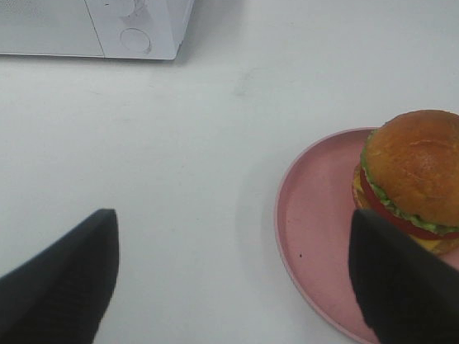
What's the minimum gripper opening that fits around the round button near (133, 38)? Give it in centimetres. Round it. 4 centimetres
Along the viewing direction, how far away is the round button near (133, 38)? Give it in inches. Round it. 20 inches
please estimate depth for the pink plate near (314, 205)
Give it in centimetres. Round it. 40 centimetres
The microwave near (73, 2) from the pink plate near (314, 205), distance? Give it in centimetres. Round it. 35 centimetres
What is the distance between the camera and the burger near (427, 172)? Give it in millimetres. 307 millimetres
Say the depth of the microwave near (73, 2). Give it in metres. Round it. 0.47 metres
